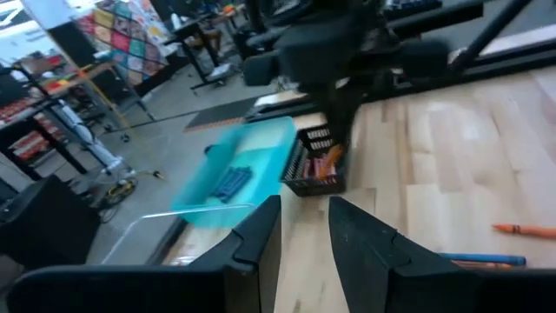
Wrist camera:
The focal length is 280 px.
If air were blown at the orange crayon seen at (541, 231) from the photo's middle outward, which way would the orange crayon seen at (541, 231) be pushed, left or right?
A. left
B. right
B.
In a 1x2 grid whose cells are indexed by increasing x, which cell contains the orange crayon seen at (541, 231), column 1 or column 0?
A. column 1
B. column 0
A.
